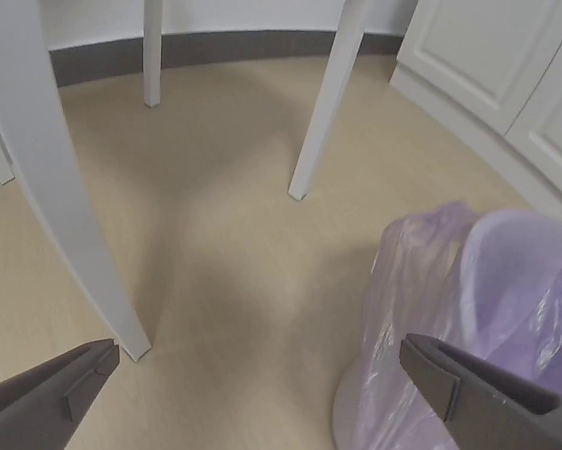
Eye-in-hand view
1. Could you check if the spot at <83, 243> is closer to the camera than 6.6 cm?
no
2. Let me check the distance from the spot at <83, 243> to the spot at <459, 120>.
917 mm
